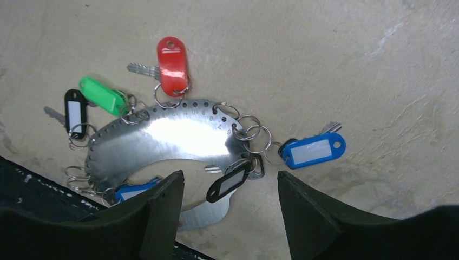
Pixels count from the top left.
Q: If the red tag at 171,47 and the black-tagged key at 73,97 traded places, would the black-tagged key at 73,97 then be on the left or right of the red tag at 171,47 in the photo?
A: right
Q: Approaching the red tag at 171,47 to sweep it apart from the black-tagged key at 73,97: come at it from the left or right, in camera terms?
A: left
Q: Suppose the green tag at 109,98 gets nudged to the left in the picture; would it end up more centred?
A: no
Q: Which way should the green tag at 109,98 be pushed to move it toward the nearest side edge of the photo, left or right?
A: left
